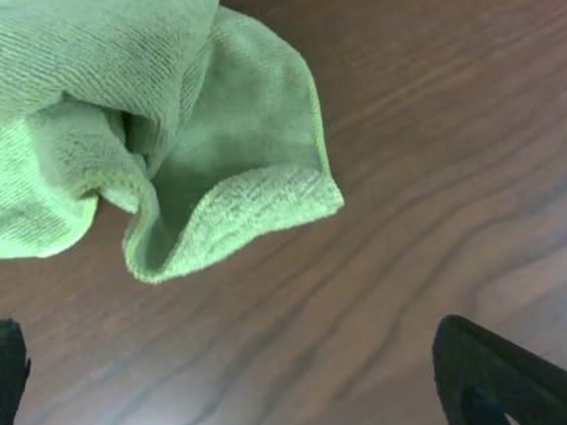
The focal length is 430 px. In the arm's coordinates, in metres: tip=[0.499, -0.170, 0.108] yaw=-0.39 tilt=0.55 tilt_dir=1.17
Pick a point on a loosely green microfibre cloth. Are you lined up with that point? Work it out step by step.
Loosely green microfibre cloth: pixel (92, 87)
Where the gripper would land: (221, 297)
Gap right in the image: about -0.045 m
Gap up in the image: about 0.079 m
Image right, in the arm's axes = (cos(yaw), sin(yaw)) = (cos(-0.39), sin(-0.39)) = (0.925, -0.380)
Image up, in the arm's axes = (-sin(yaw), cos(yaw)) = (0.380, 0.925)
Move = gap right * image right + gap up * image up = -0.045 * (0.925, -0.380) + 0.079 * (0.380, 0.925) = (-0.012, 0.090) m
Goal = tip + move = (0.499, -0.170) + (-0.012, 0.090) = (0.487, -0.080) m
Distance to move = sqrt((-0.012)^2 + 0.090^2) = 0.091 m
Lined up (within 0.02 m)? 0.091 >= 0.02, so no
